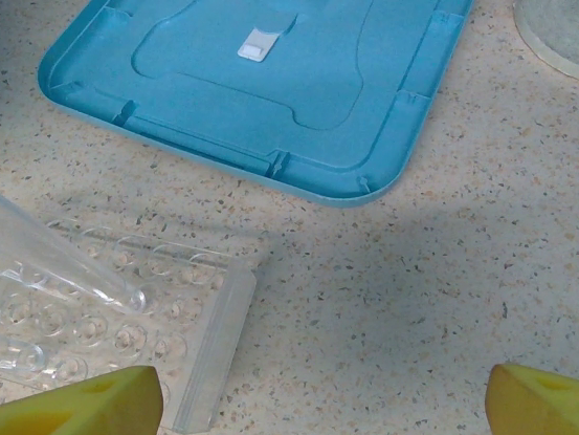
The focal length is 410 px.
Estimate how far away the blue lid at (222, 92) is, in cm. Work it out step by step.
Real span ~ 24.9 cm
Edge pixels: (44, 92), (435, 92)
Span in pixels = 435 - 44 = 391 px
Distance from the camera = focal length * real span / span in pixels = 410 * 24.9 / 391 = 26.1 cm
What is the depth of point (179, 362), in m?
0.200
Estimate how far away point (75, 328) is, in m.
0.209
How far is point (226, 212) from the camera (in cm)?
23.2
